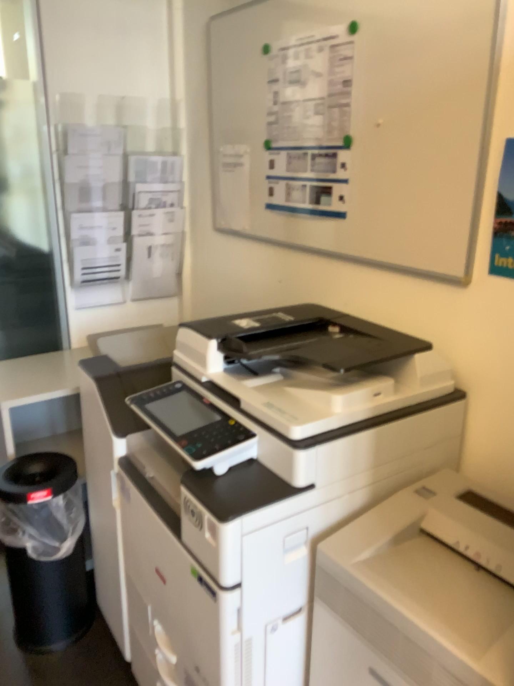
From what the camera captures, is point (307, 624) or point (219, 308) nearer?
point (307, 624)

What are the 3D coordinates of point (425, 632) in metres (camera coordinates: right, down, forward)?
(0.28, 0.48, 0.92)

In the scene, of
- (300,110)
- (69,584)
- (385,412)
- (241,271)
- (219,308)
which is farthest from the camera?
(219,308)

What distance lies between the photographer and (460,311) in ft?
4.46

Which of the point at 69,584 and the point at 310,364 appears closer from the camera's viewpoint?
the point at 310,364

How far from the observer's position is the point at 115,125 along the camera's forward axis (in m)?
2.21

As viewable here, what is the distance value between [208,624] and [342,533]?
0.34 m

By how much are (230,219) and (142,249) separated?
0.43 metres

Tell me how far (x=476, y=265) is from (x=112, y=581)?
1488 millimetres

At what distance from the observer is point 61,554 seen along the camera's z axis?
1800 millimetres

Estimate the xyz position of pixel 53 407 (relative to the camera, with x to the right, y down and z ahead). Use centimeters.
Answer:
(-84, 30, 234)

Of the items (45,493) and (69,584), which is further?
(69,584)

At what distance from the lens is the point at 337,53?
1.55 meters

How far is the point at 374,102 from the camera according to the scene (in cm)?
147

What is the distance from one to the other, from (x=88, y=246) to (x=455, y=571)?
1.76 metres

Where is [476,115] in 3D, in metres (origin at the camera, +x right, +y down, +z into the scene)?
(0.48, -0.47, 1.22)

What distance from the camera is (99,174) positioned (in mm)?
2158

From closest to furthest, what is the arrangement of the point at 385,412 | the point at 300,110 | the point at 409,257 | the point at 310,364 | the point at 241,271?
the point at 385,412 → the point at 310,364 → the point at 409,257 → the point at 300,110 → the point at 241,271

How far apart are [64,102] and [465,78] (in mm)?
1520

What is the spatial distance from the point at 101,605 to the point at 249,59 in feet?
6.35

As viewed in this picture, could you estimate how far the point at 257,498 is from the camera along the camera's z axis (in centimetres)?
108

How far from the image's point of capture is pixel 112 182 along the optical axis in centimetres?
221

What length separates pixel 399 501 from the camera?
3.98ft
